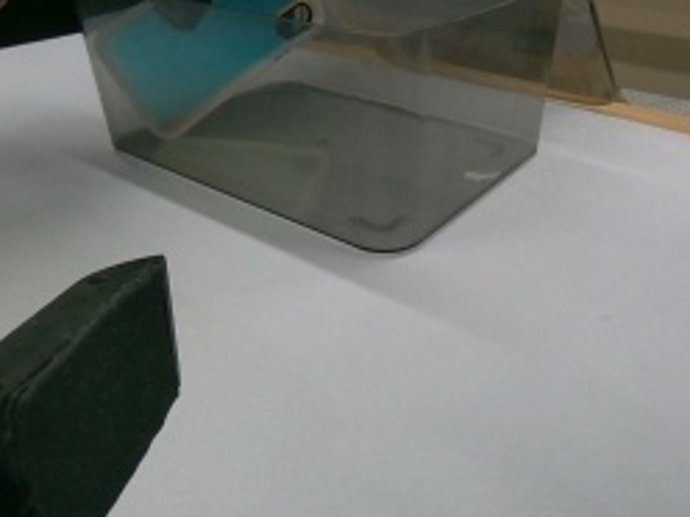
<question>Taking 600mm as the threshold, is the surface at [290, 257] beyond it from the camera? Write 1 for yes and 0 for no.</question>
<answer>0</answer>
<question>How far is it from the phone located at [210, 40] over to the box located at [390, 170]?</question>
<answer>104mm</answer>
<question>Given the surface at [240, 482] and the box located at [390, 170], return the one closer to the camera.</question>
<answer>the surface at [240, 482]</answer>
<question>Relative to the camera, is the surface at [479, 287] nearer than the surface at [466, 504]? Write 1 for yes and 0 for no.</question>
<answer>0</answer>
